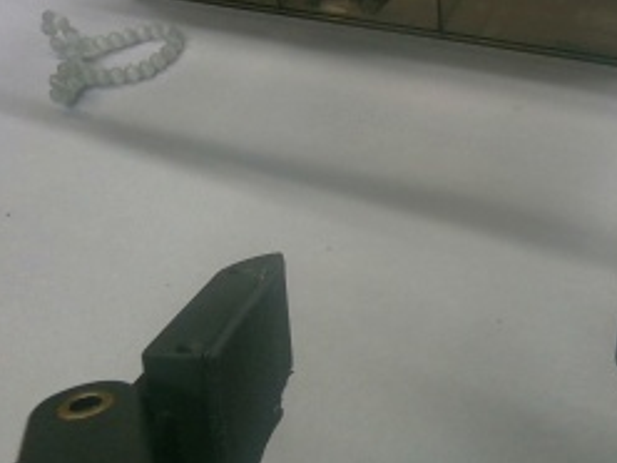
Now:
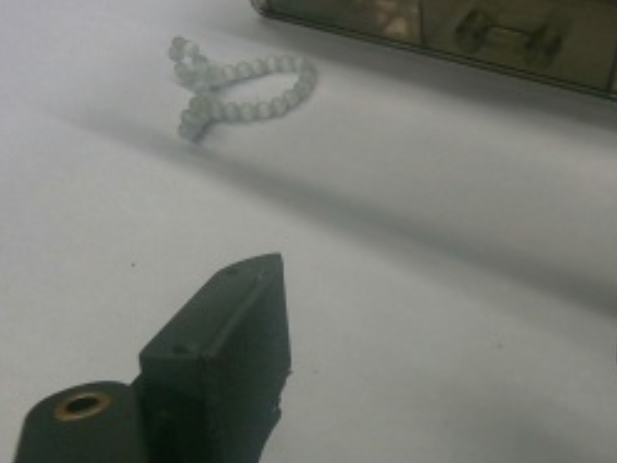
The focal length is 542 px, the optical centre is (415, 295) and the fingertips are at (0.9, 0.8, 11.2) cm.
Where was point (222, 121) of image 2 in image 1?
[95, 86]
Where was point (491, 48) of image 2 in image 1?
[331, 0]
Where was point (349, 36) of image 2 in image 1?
[214, 3]
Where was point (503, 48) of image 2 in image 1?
out of view
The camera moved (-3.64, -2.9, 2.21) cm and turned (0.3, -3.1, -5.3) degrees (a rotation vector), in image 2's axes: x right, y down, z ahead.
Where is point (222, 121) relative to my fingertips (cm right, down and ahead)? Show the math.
Same point in image 1: (95, 86)
Lens distortion: small
Corrected for the turn = (95, 86) rotated by (-0.3, 3.1, 5.3) degrees = (154, 69)
Disparity in x = 154 - 222 = -68 px
Pixels from centre = 154 - 415 = -261 px
Depth = (focal length * move right - pixels from centre * move ahead) / disparity = (542 * (-3.64) - (-261) * 2.21) / (-68) = (-1972.88 - (-576.81)) / (-68) = -1396.07 / (-68) = 20.5 cm
Right of the camera = (x - centre x) * depth / focal length = (222 - 415) * 20.5 / 542 = -7.3 cm
Down from the camera = (y - centre y) * depth / focal length = (121 - 295) * 20.5 / 542 = -6.6 cm
Offset = (right, down, depth) - fingertips = (-7.3, -6.6, 20.5) - (0.9, 0.8, 11.2) = (-8.2, -7.4, 9.3) cm
Would the fingertips close on that exact spot? no
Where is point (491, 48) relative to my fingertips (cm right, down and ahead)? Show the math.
Same point in image 1: (331, 0)
Lens distortion: small
Corrected for the turn = (331, 0) rotated by (-0.3, 3.1, 5.3) degrees = (388, 0)
Disparity in x = 388 - 491 = -103 px
Pixels from centre = 388 - 415 = -27 px
Depth = (focal length * move right - pixels from centre * move ahead) / disparity = (542 * (-3.64) - (-27) * 2.21) / (-103) = (-1972.88 - (-59.67)) / (-103) = -1913.21 / (-103) = 18.6 cm
Right of the camera = (x - centre x) * depth / focal length = (491 - 415) * 18.6 / 542 = 2.6 cm
Down from the camera = (y - centre y) * depth / focal length = (48 - 295) * 18.6 / 542 = -8.5 cm
Offset = (right, down, depth) - fingertips = (2.6, -8.5, 18.6) - (0.9, 0.8, 11.2) = (1.7, -9.3, 7.4) cm
Would the fingertips close on that exact spot? no
